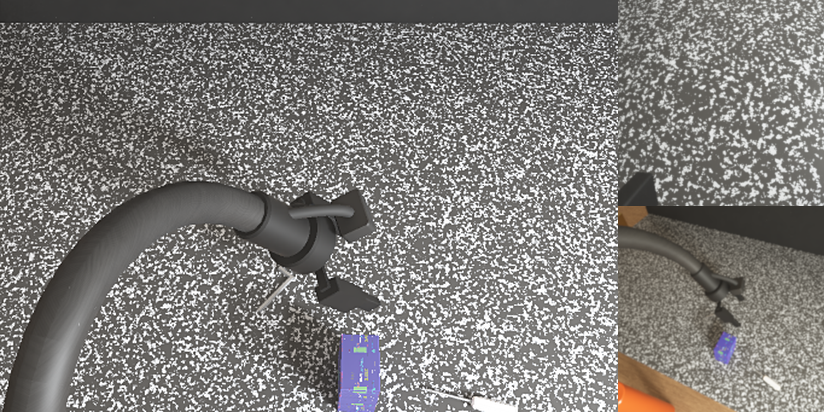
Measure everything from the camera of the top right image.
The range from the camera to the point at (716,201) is 22.2 centimetres.
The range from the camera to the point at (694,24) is 35.2 centimetres.
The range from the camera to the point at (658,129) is 26.9 centimetres.
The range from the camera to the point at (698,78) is 29.9 centimetres.
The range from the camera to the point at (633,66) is 32.3 centimetres.
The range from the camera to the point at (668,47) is 33.3 centimetres.
